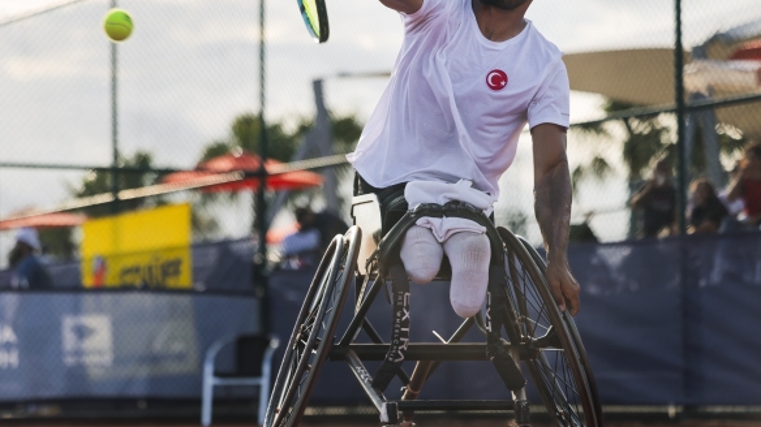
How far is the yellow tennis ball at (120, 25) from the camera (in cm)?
1025.0
